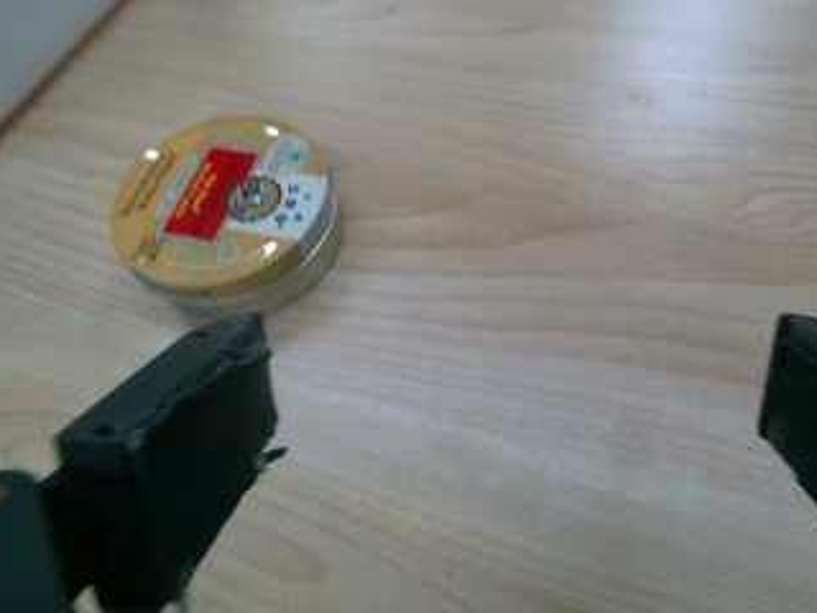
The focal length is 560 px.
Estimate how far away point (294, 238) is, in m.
0.165
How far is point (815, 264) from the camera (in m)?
0.179
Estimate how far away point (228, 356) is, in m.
0.077
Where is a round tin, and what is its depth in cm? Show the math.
Position in the image: (225, 215)
Endpoints: (120, 255), (334, 184)
Span in pixels = √((334 - 120)² + (255 - 184)²) = 225 px
Physical span ≈ 6.7 cm
Depth = focal length × physical span / span in pixels = 560 × 6.7 / 225 = 16.7 cm
